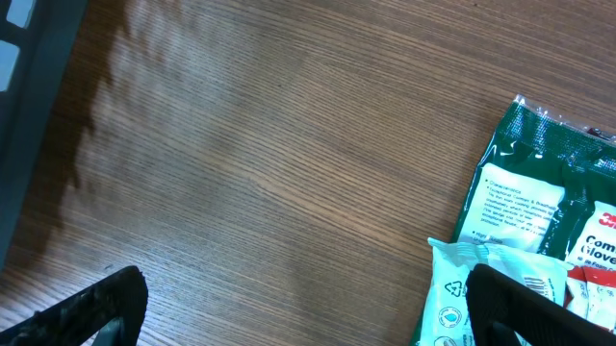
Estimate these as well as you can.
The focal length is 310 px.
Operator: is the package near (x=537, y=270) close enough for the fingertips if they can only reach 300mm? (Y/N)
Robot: Y
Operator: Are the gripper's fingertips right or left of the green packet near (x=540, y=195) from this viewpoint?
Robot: left
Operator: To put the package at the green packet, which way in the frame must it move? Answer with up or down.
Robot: up
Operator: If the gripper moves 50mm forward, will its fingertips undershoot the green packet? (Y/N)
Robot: Y
